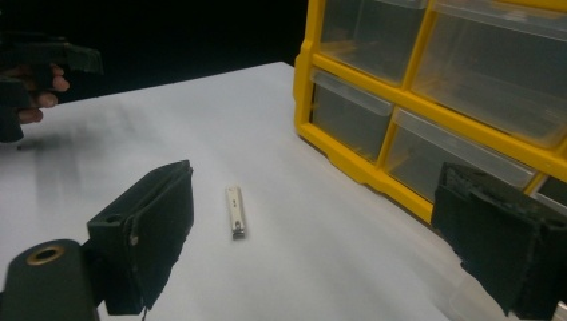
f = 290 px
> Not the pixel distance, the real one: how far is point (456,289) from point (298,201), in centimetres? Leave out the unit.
16.2
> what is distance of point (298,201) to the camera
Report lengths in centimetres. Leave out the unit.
31.6
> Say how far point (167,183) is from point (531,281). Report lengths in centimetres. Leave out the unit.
8.3
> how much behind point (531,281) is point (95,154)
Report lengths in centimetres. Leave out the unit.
29.4
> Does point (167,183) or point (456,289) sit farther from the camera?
point (456,289)
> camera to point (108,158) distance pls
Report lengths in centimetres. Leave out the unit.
35.2
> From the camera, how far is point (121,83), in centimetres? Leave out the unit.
50.9
